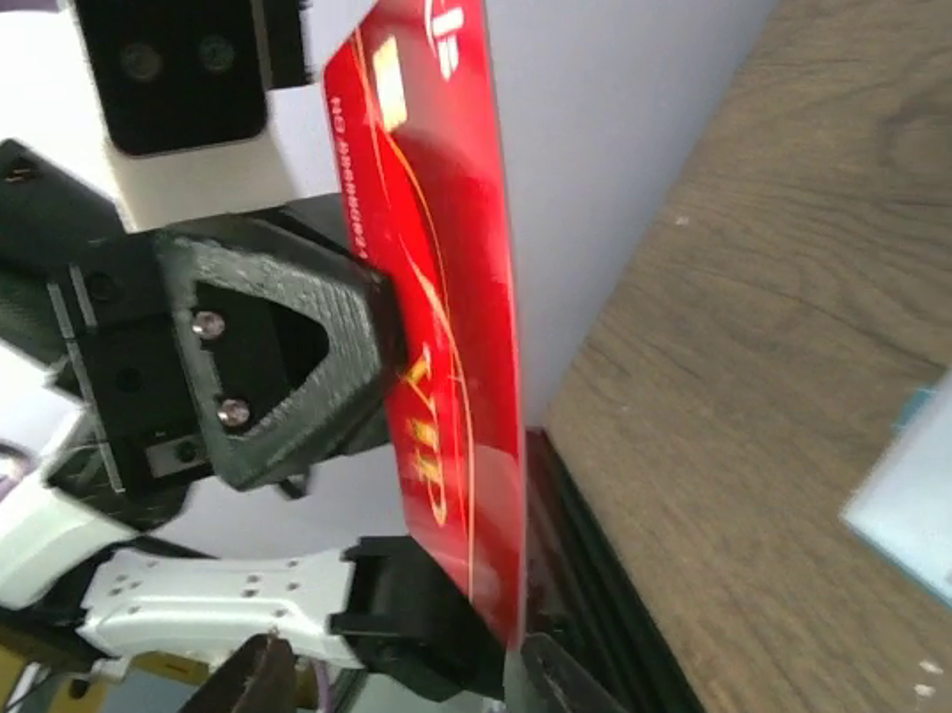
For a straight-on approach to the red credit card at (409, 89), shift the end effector 0.1 cm right and 7.3 cm up.
